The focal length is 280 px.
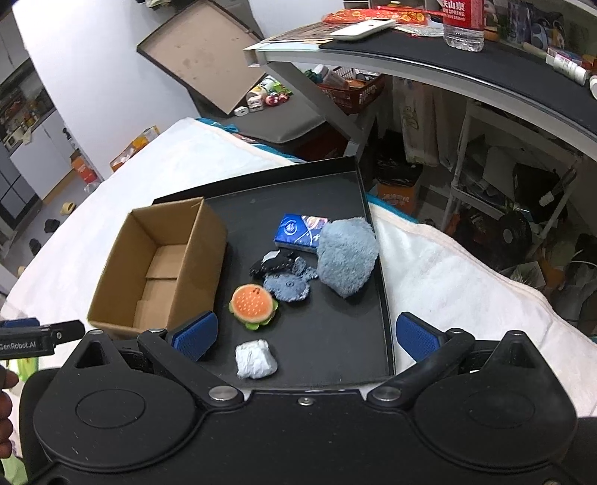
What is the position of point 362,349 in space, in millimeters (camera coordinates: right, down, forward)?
(64, 116, 297)

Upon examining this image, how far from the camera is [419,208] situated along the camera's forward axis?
0.95m

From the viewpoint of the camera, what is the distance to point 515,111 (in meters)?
0.19

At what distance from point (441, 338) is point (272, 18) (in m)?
1.16

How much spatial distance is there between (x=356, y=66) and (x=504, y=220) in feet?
1.58

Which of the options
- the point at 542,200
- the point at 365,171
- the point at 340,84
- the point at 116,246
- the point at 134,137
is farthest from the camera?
the point at 134,137

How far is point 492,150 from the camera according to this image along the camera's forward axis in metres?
0.59

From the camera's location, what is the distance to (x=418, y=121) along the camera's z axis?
0.57m

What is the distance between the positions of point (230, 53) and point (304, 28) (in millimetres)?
476

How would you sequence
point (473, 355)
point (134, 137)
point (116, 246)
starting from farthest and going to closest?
point (134, 137) > point (116, 246) > point (473, 355)

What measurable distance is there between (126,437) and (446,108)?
0.69m

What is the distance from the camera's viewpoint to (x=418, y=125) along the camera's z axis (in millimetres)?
578

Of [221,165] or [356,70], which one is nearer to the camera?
[221,165]

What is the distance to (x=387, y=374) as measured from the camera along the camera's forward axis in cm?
27.1

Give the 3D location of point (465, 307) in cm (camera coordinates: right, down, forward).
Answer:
(19.1, 7.2, 28.8)

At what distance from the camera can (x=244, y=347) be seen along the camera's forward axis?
29.7 centimetres

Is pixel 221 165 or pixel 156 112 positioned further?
pixel 156 112

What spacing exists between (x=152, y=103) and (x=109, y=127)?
0.30 meters

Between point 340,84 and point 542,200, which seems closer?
point 542,200

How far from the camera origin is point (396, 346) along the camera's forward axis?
0.29 meters

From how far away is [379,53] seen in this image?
0.844ft

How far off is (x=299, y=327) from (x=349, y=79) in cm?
62.7

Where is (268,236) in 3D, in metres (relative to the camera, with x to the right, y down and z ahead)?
(-0.056, -0.017, 0.416)
